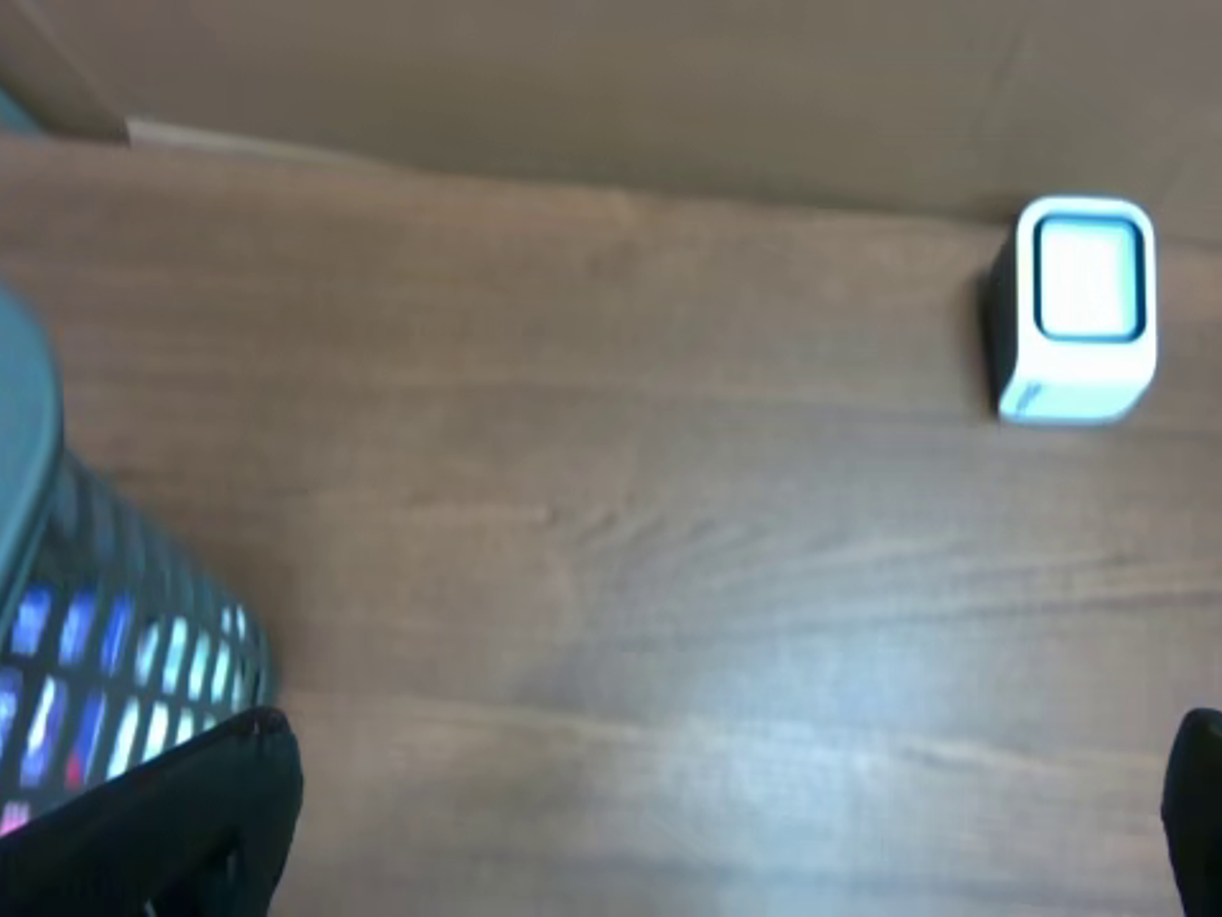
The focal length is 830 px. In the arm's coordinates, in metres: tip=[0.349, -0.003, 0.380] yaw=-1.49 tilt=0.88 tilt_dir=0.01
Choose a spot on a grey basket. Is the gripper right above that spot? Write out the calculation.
Grey basket: pixel (85, 650)
Where the gripper would land: (656, 811)
Gap right in the image: about -0.191 m
Gap up in the image: about 0.043 m
Image right, in the arm's axes = (cos(yaw), sin(yaw)) = (cos(-1.49), sin(-1.49)) = (0.081, -0.997)
Image up, in the arm's axes = (-sin(yaw), cos(yaw)) = (0.997, 0.081)
Move = gap right * image right + gap up * image up = -0.191 * (0.081, -0.997) + 0.043 * (0.997, 0.081) = (0.027, 0.194) m
Goal = tip + move = (0.349, -0.003) + (0.027, 0.194) = (0.376, 0.191) m
Length of the move = sqrt(0.027^2 + 0.194^2) = 0.196 m
Lined up (within 0.02 m)? 0.196 >= 0.02, so no
